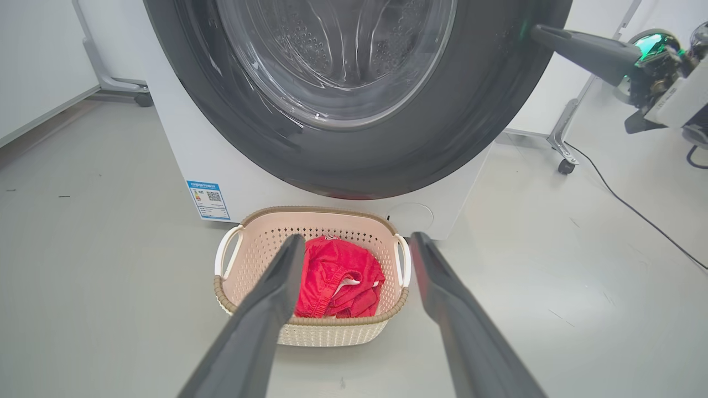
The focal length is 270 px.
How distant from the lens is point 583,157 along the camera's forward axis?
111.0cm

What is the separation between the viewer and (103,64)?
0.93m

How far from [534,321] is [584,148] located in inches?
40.80

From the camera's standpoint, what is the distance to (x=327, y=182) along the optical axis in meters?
0.41

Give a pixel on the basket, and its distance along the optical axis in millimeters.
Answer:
(326, 333), 372 millimeters

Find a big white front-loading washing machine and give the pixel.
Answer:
(178, 149)

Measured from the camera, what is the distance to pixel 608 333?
1.715ft

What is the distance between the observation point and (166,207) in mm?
675

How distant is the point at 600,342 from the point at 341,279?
522mm

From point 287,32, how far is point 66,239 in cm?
65.0

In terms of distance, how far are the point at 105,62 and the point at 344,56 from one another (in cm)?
103.0

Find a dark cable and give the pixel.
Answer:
(634, 210)

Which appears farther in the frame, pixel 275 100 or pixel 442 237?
pixel 442 237

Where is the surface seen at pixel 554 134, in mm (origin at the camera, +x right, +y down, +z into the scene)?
(785, -233, 1053)

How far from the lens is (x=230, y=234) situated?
1.399ft

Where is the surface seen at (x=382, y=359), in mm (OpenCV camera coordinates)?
(47, 273, 448)

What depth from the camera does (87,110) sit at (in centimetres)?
100.7

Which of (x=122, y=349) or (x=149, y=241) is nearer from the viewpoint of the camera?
(x=122, y=349)

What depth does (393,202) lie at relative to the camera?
1.827ft
